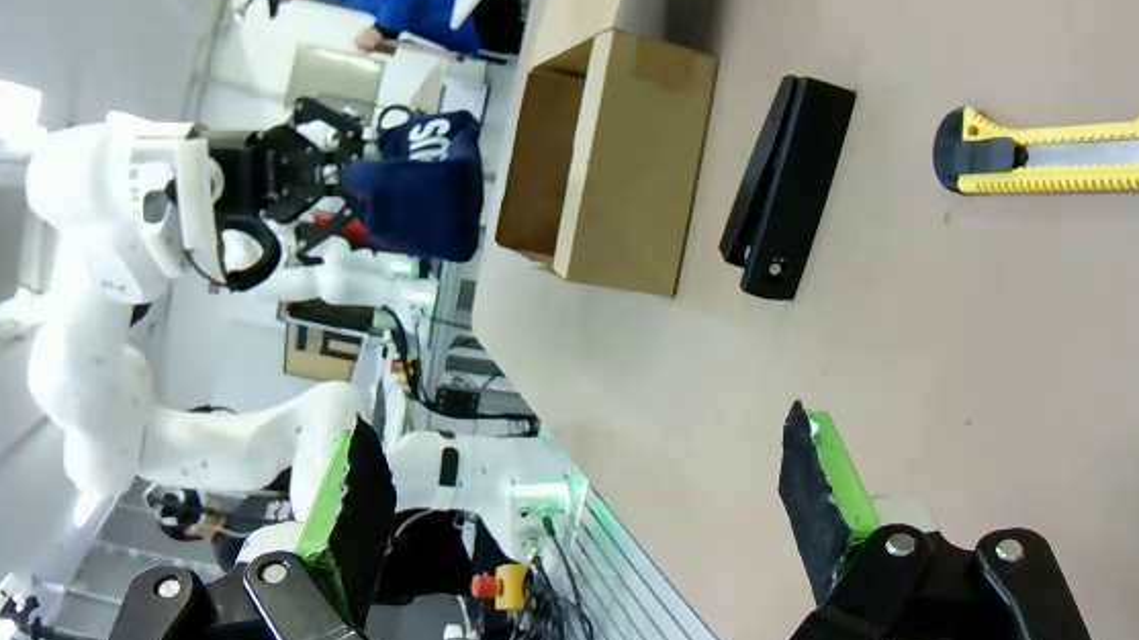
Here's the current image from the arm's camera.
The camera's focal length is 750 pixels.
Toward which side of the frame must the box at (x=596, y=207) be moved to get to the black stapler at (x=778, y=211)? Say left or right. Answer: Right.
Looking at the gripper camera image, is the black stapler at (x=778, y=211) narrower than 20 mm? Answer: No.
